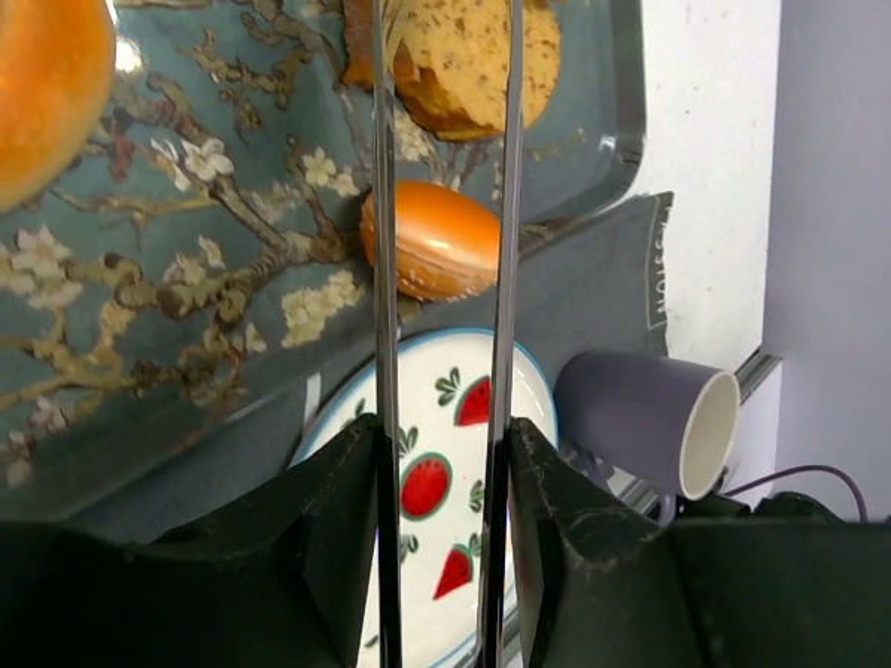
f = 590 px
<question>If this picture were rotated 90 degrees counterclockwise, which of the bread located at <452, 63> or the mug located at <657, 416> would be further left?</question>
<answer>The bread</answer>
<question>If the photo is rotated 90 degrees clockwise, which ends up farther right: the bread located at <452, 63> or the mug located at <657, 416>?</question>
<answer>The bread</answer>
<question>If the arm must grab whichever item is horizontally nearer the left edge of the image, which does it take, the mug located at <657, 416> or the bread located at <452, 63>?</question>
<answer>The bread</answer>
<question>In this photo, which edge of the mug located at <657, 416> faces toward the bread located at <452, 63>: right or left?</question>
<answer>Left</answer>
